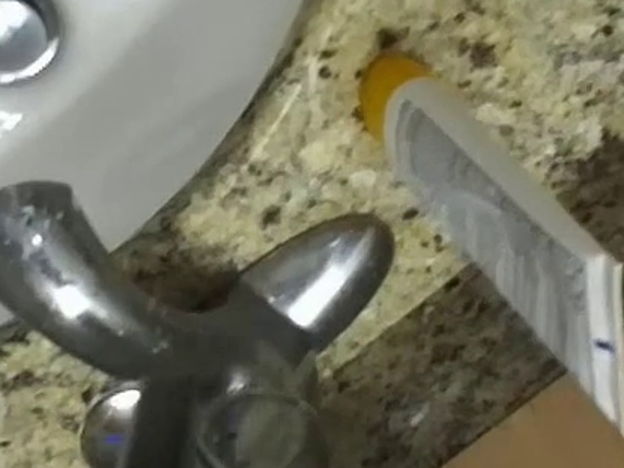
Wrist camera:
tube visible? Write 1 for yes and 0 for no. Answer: 1
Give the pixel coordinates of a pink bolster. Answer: I'd need a view that shows the pink bolster, and this one doesn't.
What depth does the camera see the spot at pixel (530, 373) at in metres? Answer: Maybe 0.403 m.
